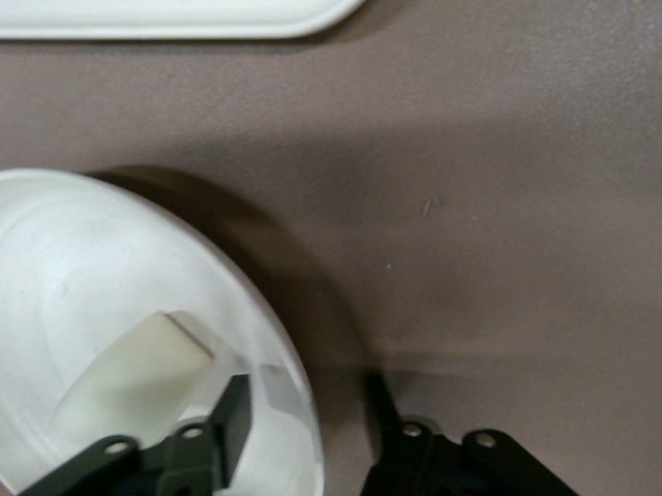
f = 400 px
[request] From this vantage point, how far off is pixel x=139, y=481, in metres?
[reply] 0.103 m.
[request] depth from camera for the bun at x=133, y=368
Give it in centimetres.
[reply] 15.4 cm.
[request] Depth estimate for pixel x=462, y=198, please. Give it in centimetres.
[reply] 12.6 cm.
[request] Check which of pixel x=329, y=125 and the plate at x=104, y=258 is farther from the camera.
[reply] The plate at x=104, y=258.
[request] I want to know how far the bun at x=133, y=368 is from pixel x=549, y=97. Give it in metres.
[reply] 0.169 m.
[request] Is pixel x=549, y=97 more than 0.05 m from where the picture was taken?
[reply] Yes.
